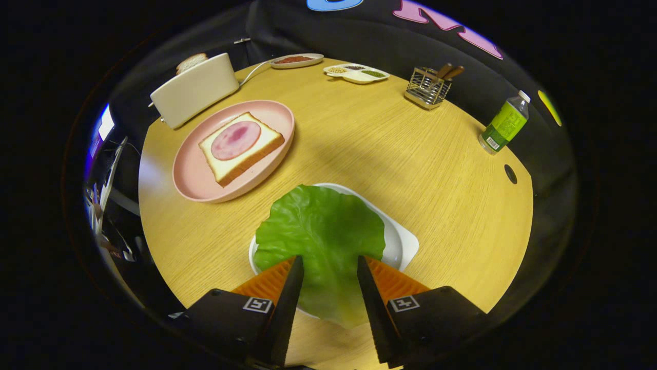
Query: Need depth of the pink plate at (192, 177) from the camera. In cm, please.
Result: About 19.5 centimeters.
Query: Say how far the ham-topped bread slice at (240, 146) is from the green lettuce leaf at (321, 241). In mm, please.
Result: I'd say 173 millimeters.
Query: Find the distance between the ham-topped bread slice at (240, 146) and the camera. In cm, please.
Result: Maybe 19.6 centimeters.
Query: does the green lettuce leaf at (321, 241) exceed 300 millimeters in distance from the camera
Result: no
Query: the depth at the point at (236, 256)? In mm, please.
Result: Depth: 160 millimeters.
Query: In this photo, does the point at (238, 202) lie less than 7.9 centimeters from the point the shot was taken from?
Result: no
